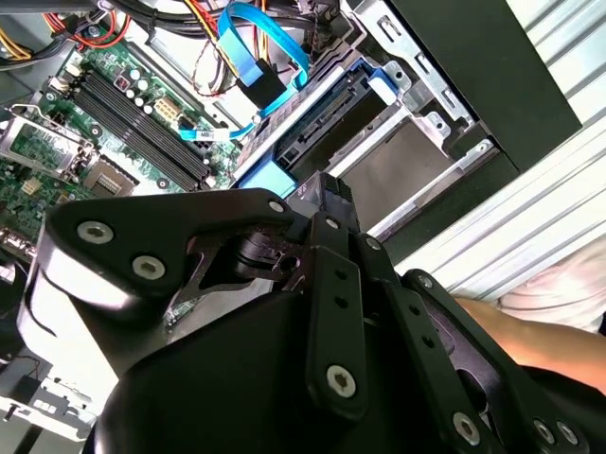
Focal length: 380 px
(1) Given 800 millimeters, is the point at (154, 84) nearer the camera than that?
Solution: yes
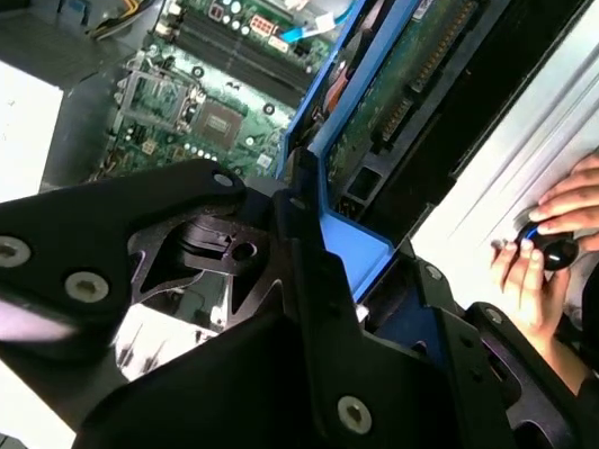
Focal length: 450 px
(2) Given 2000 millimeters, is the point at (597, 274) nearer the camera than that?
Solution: yes
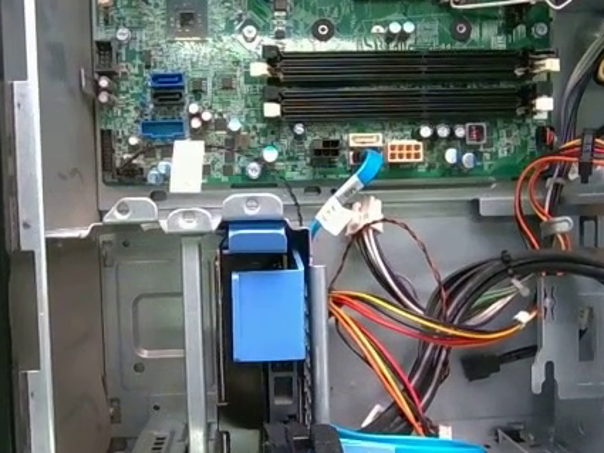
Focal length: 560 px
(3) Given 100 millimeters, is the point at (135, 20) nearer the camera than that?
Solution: no
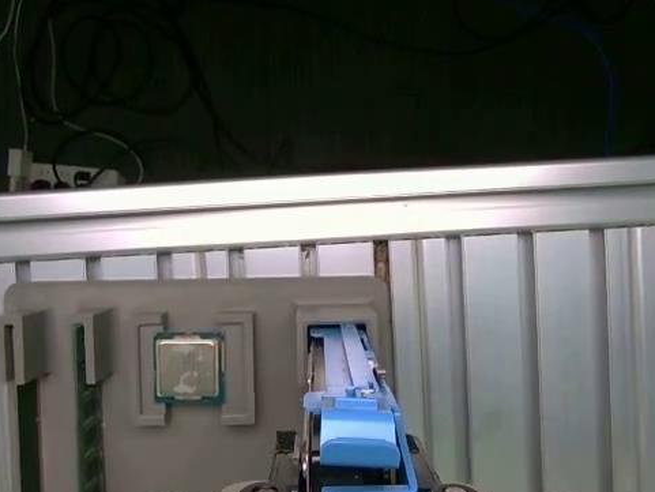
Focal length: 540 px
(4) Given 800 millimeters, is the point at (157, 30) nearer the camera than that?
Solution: no
